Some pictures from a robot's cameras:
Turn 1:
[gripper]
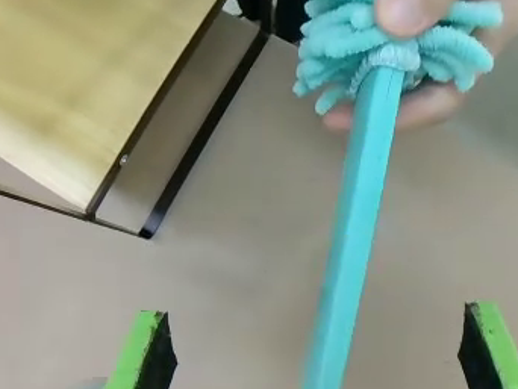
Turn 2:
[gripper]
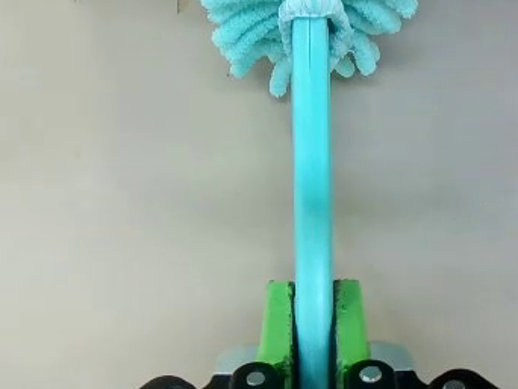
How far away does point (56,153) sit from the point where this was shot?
approximately 0.248 metres
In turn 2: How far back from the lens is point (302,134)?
approximately 0.132 metres
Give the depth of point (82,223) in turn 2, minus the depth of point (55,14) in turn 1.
-0.059 metres
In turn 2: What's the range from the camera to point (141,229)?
approximately 0.237 metres
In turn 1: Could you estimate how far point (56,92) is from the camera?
approximately 0.296 metres
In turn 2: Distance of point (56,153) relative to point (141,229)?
approximately 0.057 metres
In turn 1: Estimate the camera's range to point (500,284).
approximately 0.439 metres
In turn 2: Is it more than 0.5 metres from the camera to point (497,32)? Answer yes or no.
no
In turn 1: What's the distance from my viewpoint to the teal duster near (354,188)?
approximately 0.164 metres
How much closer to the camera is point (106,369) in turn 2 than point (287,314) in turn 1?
0.200 metres
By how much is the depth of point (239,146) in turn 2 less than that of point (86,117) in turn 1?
0.064 metres
